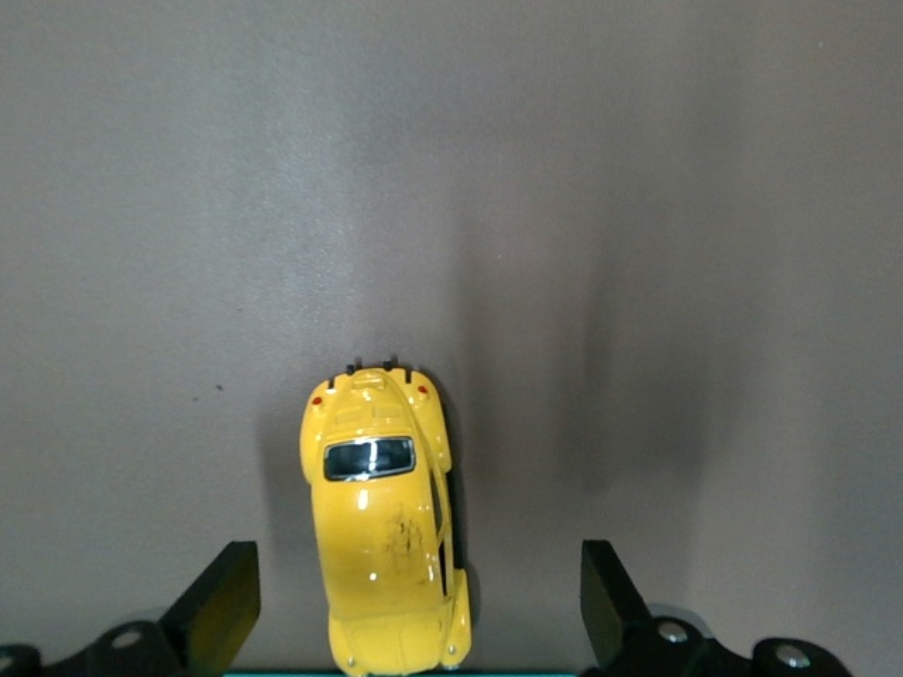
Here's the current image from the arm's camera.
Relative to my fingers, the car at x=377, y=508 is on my left.
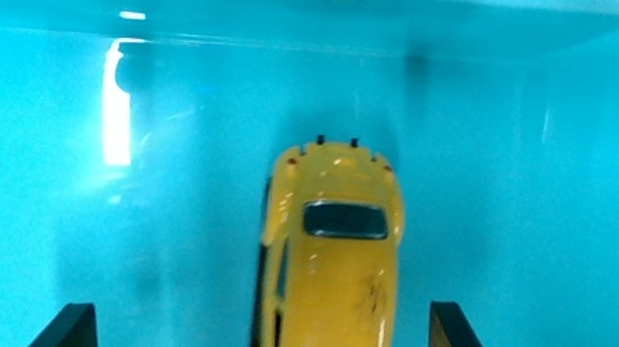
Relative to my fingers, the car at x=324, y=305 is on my right.
